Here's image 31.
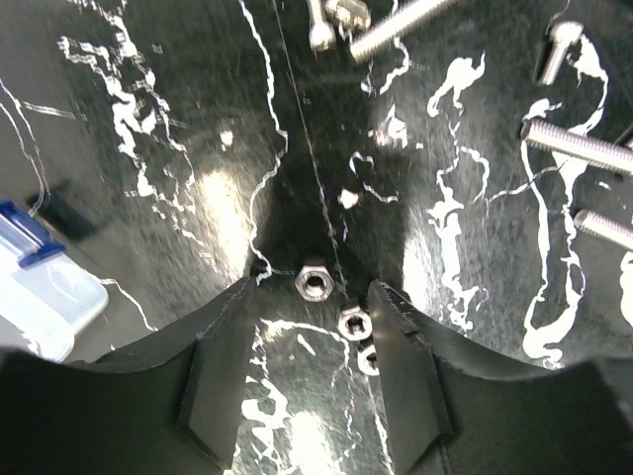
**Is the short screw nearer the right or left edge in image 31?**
right

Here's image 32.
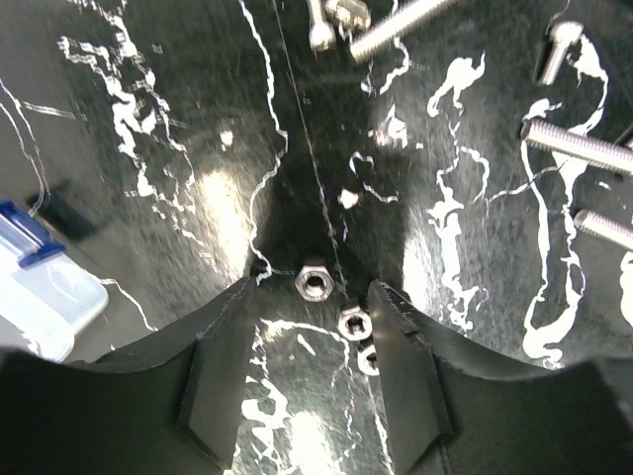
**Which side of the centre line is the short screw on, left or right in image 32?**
right

